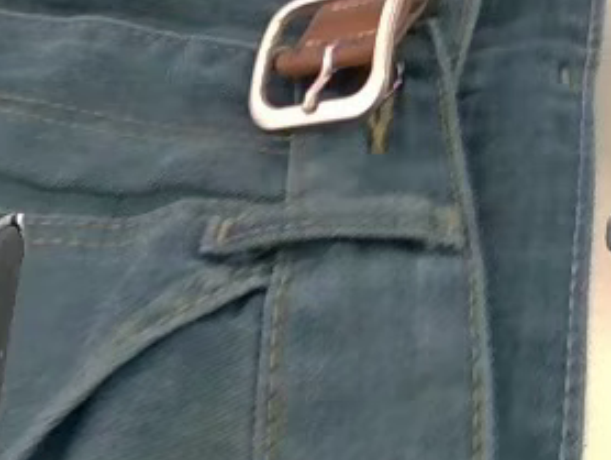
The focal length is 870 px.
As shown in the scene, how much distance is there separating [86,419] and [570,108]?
0.143 metres

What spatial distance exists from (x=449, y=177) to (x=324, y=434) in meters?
0.070

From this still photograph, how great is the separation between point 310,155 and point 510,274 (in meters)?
0.056

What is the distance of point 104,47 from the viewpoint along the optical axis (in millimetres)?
247

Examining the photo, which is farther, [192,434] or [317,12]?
[317,12]

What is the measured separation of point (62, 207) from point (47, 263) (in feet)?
0.056

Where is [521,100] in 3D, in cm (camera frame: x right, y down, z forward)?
(5.7, -3.5, 23.3)

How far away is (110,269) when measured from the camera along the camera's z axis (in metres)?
0.197

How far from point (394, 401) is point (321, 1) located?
11.9cm

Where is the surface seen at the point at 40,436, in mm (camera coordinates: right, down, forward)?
(-52, 41, 170)

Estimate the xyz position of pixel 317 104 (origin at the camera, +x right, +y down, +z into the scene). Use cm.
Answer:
(0.3, -3.2, 22.1)

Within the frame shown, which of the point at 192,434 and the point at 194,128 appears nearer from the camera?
the point at 192,434

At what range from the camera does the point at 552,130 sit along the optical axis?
0.224 metres

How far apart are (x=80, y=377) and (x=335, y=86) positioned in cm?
9.8

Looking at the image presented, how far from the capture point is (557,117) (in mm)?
226

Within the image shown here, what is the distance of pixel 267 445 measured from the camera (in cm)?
17.3

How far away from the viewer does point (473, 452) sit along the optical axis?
170 mm

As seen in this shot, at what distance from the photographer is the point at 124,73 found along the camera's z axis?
0.786 ft

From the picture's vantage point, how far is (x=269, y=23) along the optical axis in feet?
0.838

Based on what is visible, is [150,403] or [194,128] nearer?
[150,403]

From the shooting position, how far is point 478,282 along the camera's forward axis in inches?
7.49
